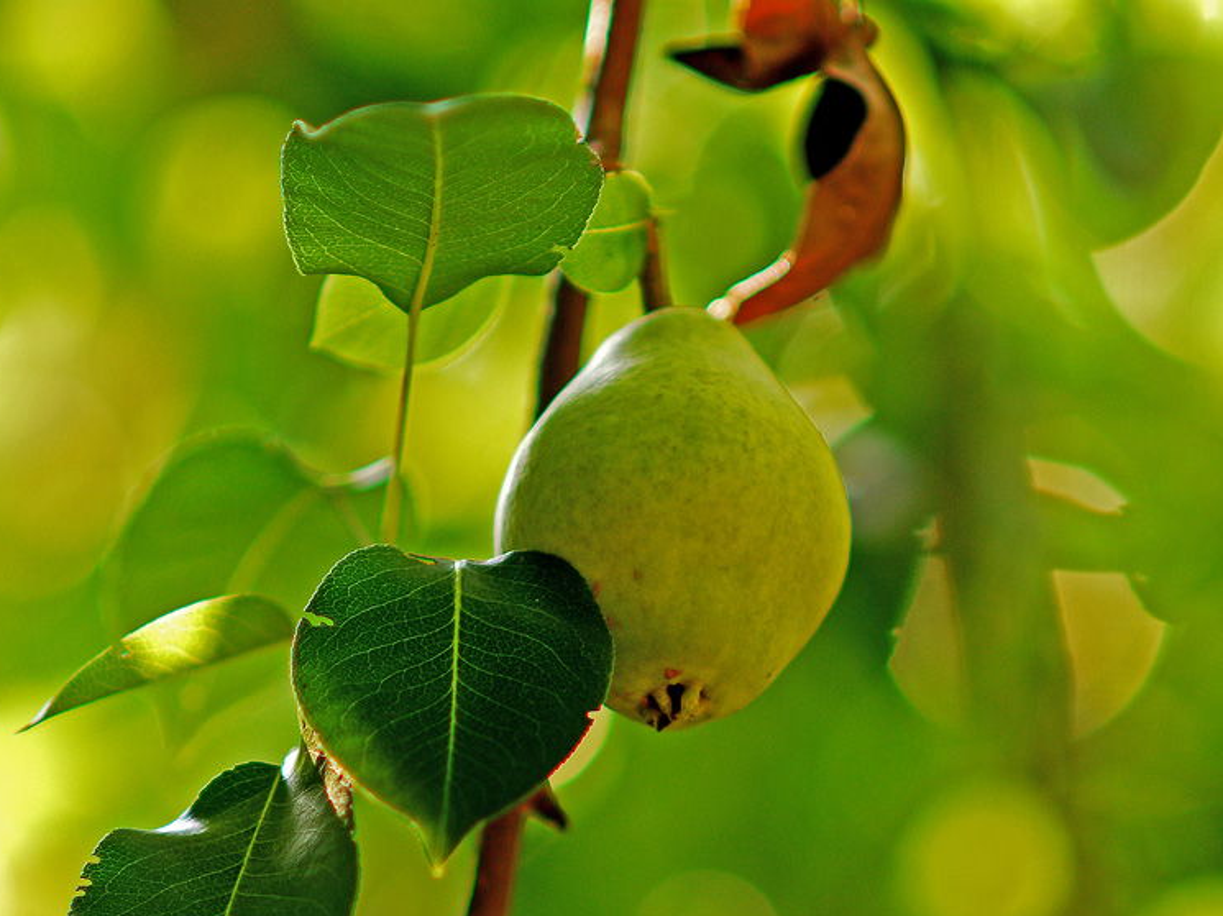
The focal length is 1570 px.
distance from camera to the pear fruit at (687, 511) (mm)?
240 millimeters.
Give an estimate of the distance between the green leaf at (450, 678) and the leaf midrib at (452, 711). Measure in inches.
0.2 inches.
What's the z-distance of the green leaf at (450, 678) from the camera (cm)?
21.1 centimeters.
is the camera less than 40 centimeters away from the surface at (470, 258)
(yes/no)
Yes.
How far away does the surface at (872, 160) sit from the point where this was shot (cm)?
33.0 centimeters.
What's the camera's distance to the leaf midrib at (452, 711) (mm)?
208 millimeters.
